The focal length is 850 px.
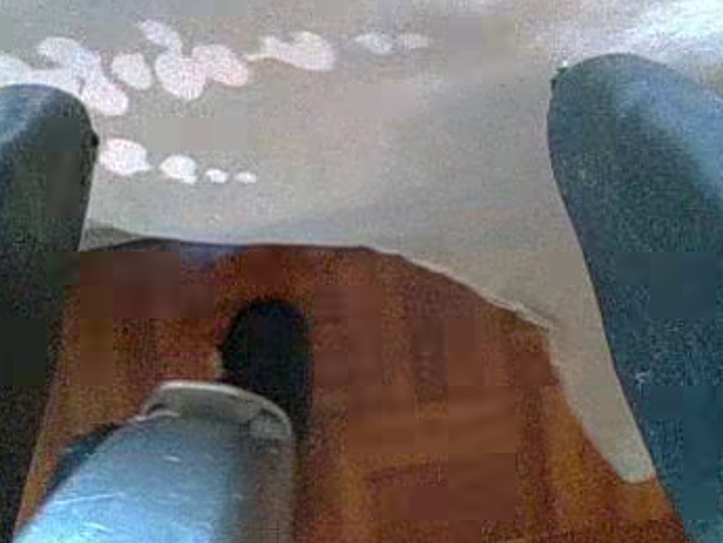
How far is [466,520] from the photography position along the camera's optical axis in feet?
2.432

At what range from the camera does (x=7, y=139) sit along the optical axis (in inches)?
2.85

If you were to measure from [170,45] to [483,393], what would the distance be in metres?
0.604

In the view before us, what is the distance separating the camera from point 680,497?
0.076 metres

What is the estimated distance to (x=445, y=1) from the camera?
0.129 metres

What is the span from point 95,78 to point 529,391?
2.007 feet

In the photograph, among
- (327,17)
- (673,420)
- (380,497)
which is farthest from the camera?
(380,497)

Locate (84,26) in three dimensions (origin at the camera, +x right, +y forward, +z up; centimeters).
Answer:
(-5.0, 14.6, 4.4)

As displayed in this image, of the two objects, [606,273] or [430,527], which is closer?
[606,273]

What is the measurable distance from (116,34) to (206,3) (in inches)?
0.80

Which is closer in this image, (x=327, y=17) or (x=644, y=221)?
(x=644, y=221)

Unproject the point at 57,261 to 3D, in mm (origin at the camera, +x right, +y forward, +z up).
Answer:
(-30, 81, 1)

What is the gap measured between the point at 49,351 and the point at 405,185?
0.111 metres

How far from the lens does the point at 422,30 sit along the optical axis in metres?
0.135

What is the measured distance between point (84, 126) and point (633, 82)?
0.061m

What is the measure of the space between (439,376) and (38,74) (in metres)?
0.583

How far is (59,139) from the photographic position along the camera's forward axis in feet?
0.275

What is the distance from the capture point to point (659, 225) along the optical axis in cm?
7.6

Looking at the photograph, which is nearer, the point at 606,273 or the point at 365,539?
the point at 606,273

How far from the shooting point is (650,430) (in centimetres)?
8.1

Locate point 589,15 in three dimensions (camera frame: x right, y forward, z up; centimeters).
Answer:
(3.5, 12.6, 3.9)

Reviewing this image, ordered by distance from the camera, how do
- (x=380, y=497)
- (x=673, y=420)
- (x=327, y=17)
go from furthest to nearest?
(x=380, y=497) → (x=327, y=17) → (x=673, y=420)

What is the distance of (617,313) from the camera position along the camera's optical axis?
8.7 centimetres
